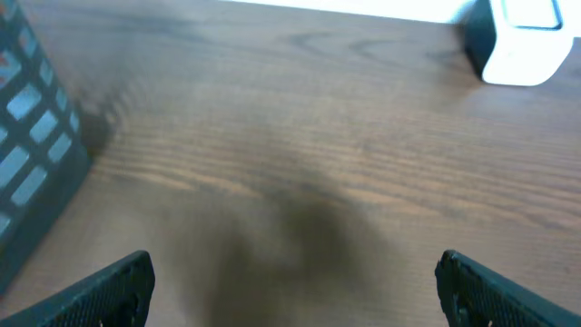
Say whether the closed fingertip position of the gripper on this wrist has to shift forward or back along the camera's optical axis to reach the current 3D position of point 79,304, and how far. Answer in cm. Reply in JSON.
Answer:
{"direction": "back", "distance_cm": 2.7}

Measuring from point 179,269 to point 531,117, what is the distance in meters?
0.411

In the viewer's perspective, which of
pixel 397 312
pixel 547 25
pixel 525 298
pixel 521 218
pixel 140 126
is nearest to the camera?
pixel 525 298

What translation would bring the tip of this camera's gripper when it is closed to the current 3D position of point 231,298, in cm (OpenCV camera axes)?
(-4.3, 6.4, 11.8)

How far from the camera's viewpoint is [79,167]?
9.88 inches

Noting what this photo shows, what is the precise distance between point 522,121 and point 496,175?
0.103 meters

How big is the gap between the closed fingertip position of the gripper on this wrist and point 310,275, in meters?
0.141

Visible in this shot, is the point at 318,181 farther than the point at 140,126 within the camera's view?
No

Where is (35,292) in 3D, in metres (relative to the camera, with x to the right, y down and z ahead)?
(-0.183, 0.092, 0.208)

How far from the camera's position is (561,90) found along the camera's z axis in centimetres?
37.9

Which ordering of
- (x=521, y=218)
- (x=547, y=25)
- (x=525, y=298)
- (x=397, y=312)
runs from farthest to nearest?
(x=547, y=25) > (x=521, y=218) > (x=397, y=312) > (x=525, y=298)

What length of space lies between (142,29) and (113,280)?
433 millimetres

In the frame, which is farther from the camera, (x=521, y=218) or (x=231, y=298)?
(x=521, y=218)

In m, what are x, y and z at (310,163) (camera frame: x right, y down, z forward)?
(0.018, -0.001, 0.290)

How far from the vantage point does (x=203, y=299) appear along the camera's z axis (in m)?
0.211

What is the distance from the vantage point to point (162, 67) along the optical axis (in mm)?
365

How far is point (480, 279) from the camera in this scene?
0.072 meters

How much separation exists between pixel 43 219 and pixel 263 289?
176 mm

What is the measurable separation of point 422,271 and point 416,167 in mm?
103

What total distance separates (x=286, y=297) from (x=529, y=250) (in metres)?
0.209

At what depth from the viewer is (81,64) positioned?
360mm

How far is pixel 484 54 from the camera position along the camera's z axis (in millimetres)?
369

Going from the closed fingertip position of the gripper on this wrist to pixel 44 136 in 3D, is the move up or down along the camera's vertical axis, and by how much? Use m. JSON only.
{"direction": "up", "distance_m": 0.053}

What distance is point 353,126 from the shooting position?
32.1 cm

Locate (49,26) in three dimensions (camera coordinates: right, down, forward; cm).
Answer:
(-33.8, -19.1, 40.5)

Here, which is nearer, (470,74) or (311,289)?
(311,289)

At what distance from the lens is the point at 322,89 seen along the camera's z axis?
1.165 ft
